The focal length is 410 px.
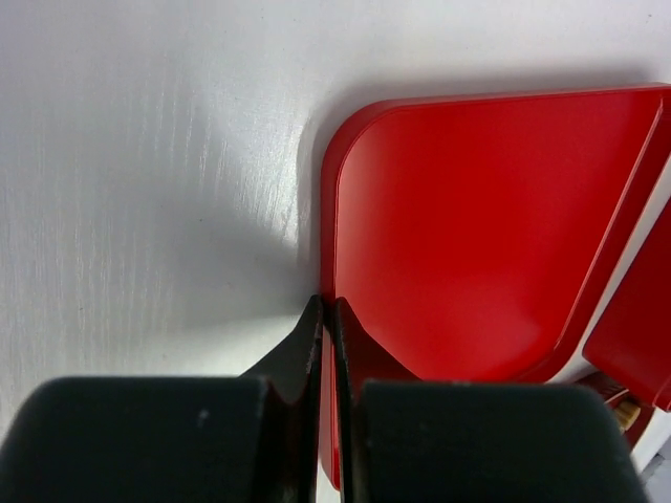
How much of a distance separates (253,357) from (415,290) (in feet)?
0.23

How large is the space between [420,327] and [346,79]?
11.6 centimetres

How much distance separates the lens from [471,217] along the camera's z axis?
169mm

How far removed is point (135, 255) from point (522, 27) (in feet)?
0.48

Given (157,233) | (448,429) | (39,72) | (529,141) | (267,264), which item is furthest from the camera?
(529,141)

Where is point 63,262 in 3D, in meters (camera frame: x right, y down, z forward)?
(-0.070, 0.002, 0.105)

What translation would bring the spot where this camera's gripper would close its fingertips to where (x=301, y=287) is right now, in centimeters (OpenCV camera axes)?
(-0.9, -0.6, -0.1)

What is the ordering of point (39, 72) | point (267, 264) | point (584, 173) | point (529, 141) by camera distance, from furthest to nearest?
point (584, 173) → point (529, 141) → point (267, 264) → point (39, 72)

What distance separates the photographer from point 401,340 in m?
0.19

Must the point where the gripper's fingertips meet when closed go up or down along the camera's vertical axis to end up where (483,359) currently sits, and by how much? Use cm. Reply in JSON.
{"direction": "down", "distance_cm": 4.3}

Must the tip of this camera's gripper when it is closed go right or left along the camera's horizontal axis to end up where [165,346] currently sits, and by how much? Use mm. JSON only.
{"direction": "left", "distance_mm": 52}

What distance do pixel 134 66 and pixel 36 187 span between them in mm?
36

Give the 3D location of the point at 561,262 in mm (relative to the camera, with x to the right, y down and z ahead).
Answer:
(123, 5, 224)

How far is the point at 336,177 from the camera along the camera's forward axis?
0.12 meters

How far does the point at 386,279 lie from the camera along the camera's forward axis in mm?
161

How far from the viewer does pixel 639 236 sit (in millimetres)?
270

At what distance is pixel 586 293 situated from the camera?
0.833 ft

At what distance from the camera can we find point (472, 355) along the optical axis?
0.747 feet

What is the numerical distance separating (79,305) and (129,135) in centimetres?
4.9

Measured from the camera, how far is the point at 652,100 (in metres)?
0.19

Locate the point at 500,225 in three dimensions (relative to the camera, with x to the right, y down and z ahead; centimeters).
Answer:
(7.3, -1.2, 18.2)

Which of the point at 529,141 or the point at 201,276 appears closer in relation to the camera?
the point at 201,276

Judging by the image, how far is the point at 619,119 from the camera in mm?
187

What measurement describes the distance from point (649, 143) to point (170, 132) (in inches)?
9.01

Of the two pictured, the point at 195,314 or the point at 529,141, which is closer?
the point at 195,314

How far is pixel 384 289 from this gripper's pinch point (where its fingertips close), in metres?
0.03

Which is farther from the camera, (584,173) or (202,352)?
(584,173)
